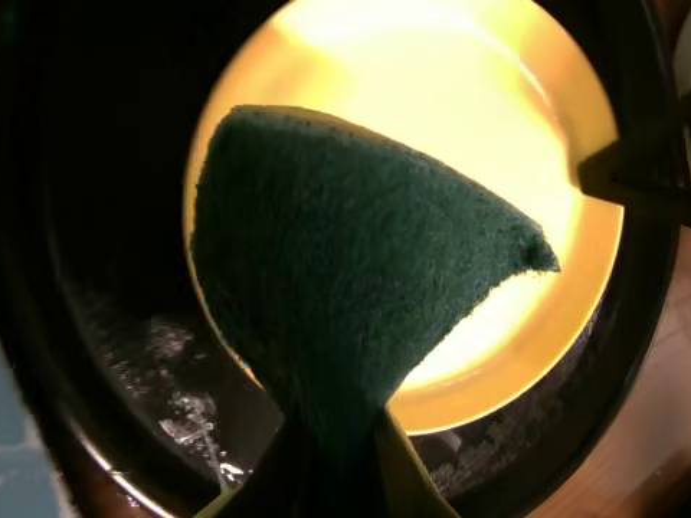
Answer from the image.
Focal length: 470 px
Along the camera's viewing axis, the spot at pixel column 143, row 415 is 17.3 centimetres out.
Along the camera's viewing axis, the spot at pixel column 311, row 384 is 8.5 centimetres out.
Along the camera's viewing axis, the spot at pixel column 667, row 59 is 28.4 centimetres out.
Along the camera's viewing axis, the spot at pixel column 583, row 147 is 21.0 centimetres out.
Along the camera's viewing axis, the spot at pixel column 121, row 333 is 16.9 centimetres out.
